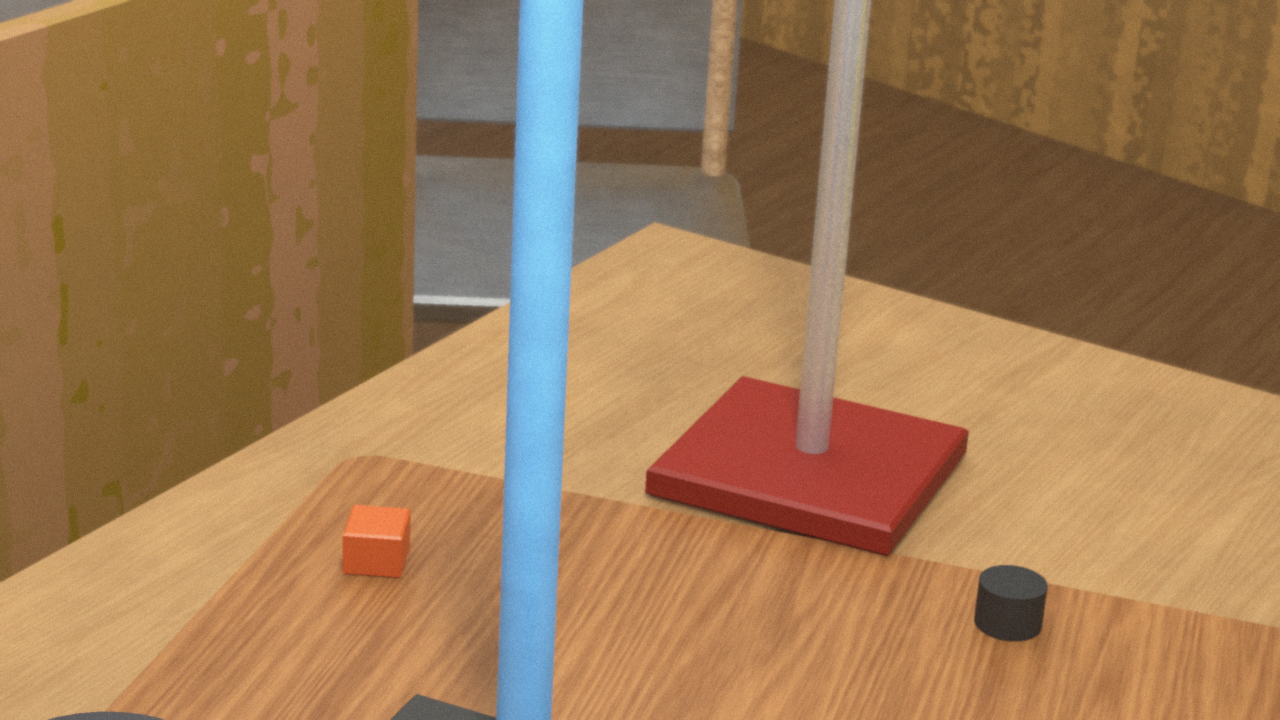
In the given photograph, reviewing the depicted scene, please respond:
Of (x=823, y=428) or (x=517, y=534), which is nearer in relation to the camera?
(x=517, y=534)

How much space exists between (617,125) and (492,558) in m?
1.83

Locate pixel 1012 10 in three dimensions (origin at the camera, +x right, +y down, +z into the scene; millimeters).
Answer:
(671, -629, 4401)

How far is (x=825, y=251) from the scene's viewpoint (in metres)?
1.05

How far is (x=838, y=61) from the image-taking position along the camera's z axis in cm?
101.8

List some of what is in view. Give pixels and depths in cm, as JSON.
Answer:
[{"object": "block", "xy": [376, 541], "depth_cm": 99.6}]

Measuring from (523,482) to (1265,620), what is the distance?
0.37 m

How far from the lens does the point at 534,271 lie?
0.77m

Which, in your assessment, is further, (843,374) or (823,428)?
(843,374)

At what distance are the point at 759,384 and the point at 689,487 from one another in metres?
0.10

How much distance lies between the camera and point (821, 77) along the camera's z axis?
4667 mm

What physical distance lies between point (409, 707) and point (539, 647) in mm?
87

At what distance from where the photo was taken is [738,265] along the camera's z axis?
133.2cm

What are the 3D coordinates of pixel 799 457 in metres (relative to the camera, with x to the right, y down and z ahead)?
(0.071, 0.043, 1.090)

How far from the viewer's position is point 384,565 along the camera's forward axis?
1.00m

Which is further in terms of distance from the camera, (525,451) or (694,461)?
(694,461)

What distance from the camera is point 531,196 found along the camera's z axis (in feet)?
2.48

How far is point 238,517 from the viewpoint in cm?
104.6
